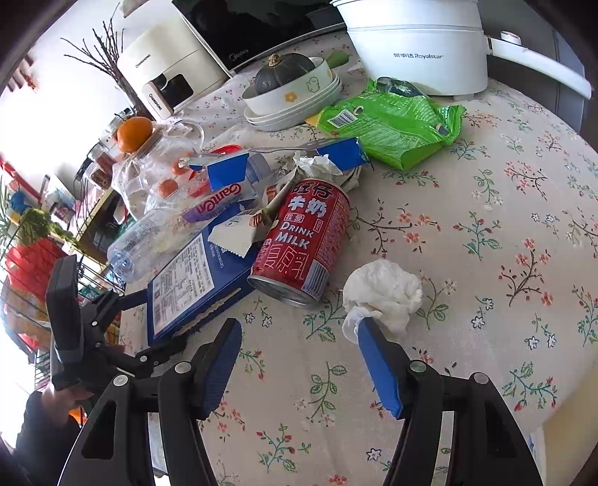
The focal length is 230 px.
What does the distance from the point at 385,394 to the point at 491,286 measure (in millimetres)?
111

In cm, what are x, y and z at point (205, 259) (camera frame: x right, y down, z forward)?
(-9.2, -0.4, 20.8)

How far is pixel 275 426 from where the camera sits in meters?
0.133

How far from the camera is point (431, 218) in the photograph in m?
0.157

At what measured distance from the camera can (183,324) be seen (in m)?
0.190

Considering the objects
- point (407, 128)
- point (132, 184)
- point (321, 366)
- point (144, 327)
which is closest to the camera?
point (321, 366)

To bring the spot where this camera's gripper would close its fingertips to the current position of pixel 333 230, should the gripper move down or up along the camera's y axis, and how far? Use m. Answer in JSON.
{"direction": "up", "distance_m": 0.058}

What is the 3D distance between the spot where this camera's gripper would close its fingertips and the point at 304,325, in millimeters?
36

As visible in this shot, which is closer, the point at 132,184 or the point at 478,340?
the point at 478,340

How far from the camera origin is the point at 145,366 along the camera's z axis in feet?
0.516

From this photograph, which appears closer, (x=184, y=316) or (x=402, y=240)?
(x=402, y=240)

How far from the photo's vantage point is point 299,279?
138 millimetres

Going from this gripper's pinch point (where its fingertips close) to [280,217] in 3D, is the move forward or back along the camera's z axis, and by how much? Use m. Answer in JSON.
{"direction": "forward", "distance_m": 0.027}

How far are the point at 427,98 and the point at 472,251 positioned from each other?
0.675 feet

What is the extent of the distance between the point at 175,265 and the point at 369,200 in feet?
0.689

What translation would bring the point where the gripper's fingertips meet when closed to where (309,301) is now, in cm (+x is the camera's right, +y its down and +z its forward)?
(0.5, -1.1, 2.2)

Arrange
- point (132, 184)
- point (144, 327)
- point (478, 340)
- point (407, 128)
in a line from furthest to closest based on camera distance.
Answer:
point (132, 184) → point (144, 327) → point (407, 128) → point (478, 340)

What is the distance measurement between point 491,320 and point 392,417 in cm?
8.7

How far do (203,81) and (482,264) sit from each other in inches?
25.64

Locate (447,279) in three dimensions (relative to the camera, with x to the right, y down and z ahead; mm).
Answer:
(99, 11, 133)

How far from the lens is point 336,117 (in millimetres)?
253

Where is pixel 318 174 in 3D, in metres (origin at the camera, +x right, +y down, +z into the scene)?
(0.013, -0.065, 0.160)

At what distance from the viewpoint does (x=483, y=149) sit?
0.160 meters

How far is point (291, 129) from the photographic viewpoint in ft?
1.006

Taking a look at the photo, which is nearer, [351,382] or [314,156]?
[351,382]

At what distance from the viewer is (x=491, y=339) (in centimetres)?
10.0
